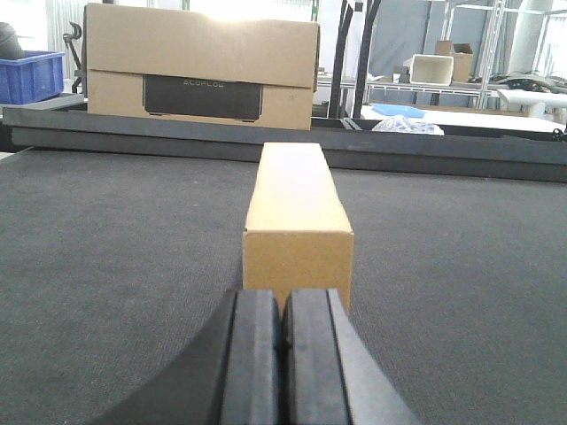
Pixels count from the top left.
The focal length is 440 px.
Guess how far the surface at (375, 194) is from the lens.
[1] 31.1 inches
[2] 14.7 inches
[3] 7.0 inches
[1]

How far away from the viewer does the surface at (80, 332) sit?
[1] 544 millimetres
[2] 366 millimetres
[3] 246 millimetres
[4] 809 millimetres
[2]

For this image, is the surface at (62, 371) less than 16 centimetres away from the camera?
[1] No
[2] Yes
[1]

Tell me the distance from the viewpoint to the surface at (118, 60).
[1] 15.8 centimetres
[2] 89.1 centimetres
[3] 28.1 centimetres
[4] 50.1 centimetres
[2]

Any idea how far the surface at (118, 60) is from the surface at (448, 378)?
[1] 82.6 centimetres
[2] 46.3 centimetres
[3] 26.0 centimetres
[1]

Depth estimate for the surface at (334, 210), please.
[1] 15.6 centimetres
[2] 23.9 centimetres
[2]

